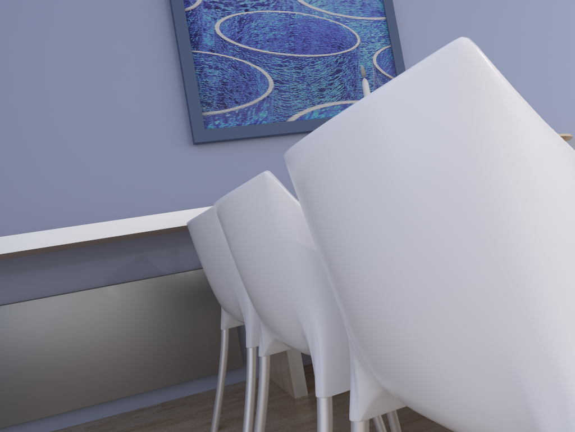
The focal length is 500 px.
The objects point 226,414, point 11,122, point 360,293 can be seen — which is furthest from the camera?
point 11,122

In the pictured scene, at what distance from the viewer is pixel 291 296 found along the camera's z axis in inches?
37.9

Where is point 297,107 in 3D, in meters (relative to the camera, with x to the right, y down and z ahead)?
(0.05, -0.57, 2.61)

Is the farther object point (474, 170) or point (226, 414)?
point (226, 414)

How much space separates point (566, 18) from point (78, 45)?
10.1ft

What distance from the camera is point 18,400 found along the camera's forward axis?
209 centimetres

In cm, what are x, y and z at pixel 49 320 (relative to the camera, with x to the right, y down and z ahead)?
(-103, 45, 216)

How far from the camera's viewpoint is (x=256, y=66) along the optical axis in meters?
2.57

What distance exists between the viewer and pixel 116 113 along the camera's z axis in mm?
2399

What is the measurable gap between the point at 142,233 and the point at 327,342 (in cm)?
128

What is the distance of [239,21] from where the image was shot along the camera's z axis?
256 cm

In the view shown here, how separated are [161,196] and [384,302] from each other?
205cm

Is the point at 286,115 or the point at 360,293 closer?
the point at 360,293

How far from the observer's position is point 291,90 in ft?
8.57

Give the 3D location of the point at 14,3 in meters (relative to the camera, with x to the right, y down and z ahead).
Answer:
(-1.26, -0.98, 2.31)

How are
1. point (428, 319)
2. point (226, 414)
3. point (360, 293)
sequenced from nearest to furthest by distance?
point (428, 319) → point (360, 293) → point (226, 414)

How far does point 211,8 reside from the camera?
252cm

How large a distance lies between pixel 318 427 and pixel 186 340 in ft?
4.99

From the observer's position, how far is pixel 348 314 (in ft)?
2.06

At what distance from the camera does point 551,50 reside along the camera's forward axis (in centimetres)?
327

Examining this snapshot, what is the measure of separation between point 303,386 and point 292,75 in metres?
1.55

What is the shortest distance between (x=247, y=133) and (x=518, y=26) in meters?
1.99

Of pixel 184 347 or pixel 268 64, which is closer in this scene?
pixel 184 347
